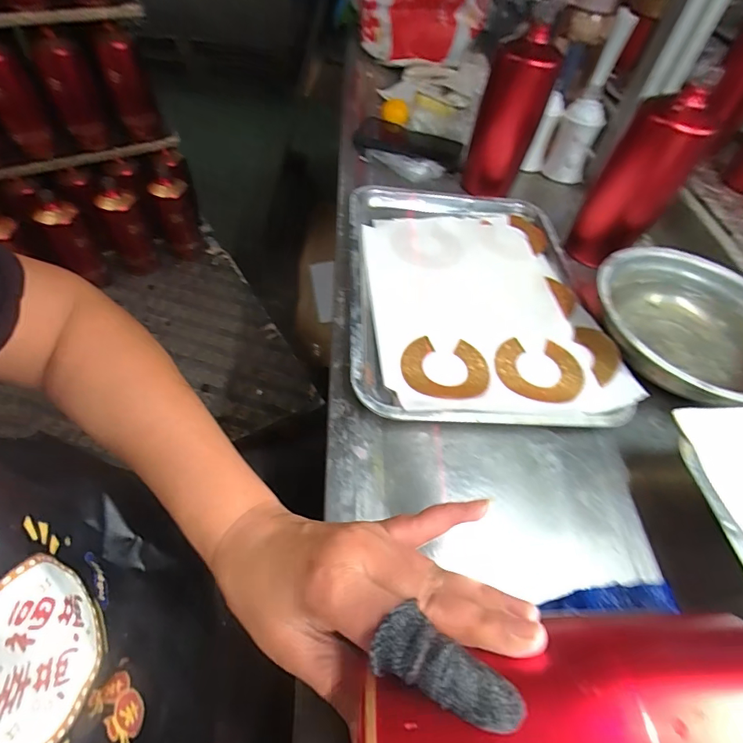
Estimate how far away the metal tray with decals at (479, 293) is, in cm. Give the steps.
Edges: (352, 388), (645, 390)
Physical size ≈ 31.6 cm
Size in the image = √((645 - 352)² + (390 - 388)²) = 293 px
Focal length ≈ 430 px
Distance from the camera = focal length · physical size / size in the image = 430 · 31.6 / 293 = 46.4 cm
